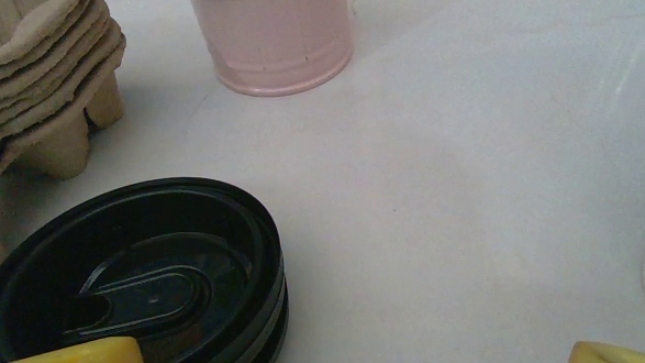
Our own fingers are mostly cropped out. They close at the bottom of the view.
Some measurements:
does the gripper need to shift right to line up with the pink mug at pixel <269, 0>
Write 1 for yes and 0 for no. 0
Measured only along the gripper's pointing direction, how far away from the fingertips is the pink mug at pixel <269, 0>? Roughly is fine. 17 cm
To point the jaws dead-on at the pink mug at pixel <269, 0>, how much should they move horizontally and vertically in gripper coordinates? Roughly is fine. 4 cm to the left, 7 cm up
